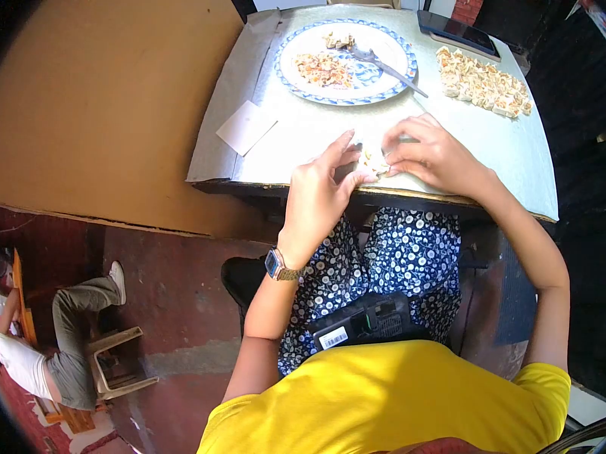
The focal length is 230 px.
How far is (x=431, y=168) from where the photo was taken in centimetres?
21.4

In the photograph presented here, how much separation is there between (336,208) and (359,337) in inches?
10.68

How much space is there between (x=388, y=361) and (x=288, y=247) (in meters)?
0.18

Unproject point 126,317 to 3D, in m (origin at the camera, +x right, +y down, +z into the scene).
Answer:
(-0.957, 0.481, 0.908)

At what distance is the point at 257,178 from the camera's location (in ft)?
1.00

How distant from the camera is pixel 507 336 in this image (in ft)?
1.91

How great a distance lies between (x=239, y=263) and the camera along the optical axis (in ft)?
1.35

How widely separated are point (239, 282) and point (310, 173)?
283 millimetres

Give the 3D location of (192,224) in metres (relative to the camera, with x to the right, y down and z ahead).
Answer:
(-0.207, -0.005, 0.404)

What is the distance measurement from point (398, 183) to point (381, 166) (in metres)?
0.03

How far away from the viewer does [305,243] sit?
243 millimetres

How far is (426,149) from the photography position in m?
0.20

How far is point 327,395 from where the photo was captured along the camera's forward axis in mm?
196

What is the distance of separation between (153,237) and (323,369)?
39.88 inches

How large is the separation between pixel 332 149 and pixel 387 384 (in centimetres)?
25.7

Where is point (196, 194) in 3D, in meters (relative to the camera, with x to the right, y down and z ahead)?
(-0.189, -0.057, 0.380)

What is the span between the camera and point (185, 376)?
32.68 inches

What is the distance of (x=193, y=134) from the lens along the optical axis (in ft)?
1.06
